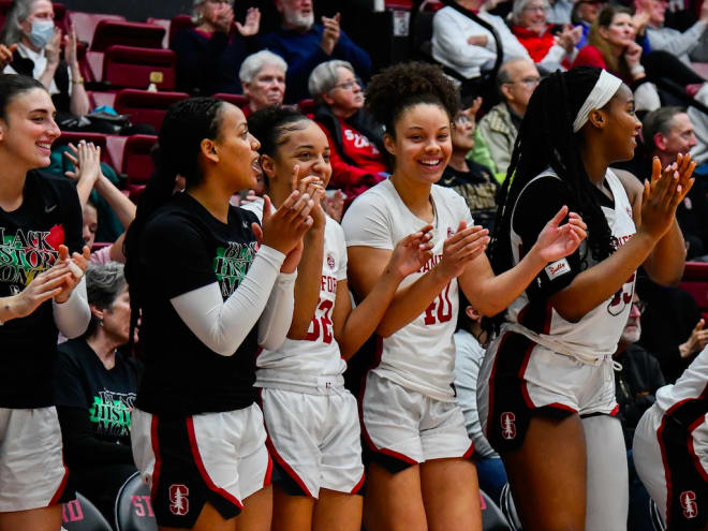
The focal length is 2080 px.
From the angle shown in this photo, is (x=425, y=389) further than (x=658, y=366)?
No

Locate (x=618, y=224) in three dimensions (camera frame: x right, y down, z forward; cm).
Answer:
(85, -13, 671)

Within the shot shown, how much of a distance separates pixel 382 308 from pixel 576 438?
73 centimetres

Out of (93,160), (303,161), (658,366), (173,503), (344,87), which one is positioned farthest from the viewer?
(344,87)

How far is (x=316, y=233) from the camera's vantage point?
6.11 metres

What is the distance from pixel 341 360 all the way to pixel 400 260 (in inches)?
14.8

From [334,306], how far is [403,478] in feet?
1.89

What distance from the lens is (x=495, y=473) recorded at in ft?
28.0

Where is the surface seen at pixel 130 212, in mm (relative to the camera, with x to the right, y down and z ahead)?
(-998, -235, 9278)

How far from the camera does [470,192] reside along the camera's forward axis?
11405mm

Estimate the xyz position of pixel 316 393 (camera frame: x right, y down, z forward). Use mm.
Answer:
(-109, 375, 6104)

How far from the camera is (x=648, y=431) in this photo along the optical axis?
273 inches

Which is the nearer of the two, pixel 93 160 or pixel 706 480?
pixel 706 480

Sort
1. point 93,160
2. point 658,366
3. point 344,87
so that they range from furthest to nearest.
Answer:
point 344,87 > point 658,366 > point 93,160

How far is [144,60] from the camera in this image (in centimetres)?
1460

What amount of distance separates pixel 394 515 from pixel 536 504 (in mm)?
452

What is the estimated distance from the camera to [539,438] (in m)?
6.40

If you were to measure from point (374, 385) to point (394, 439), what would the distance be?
219 millimetres

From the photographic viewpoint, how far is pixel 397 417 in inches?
253

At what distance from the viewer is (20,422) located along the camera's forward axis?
585 cm

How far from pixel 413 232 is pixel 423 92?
0.55m

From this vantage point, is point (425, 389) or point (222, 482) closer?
point (222, 482)

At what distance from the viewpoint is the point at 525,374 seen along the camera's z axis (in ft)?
21.4
